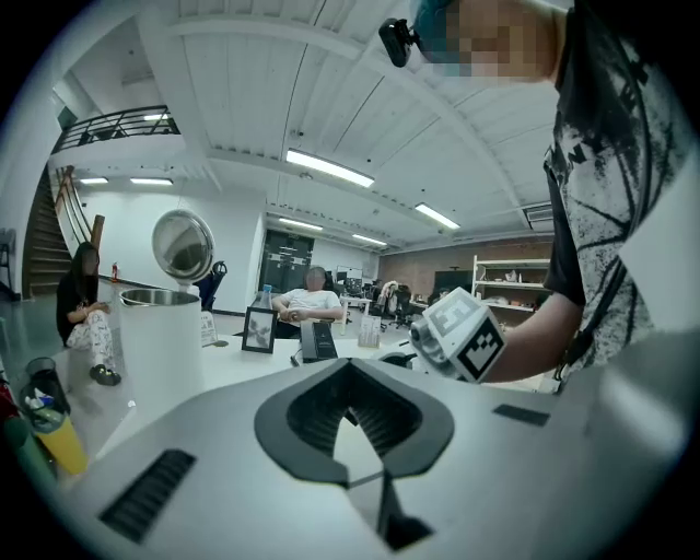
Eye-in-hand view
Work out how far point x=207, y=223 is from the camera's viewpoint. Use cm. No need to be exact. Approximately 281 cm.
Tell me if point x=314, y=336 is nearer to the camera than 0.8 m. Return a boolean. True
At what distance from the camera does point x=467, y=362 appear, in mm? Point x=467, y=362 sits about 126 mm away.
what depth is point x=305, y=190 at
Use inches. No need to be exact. I'd say 127 in.
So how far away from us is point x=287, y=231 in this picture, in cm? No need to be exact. Somewhere near 443 cm.
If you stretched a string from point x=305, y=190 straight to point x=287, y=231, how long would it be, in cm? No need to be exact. Looks like 156 cm.
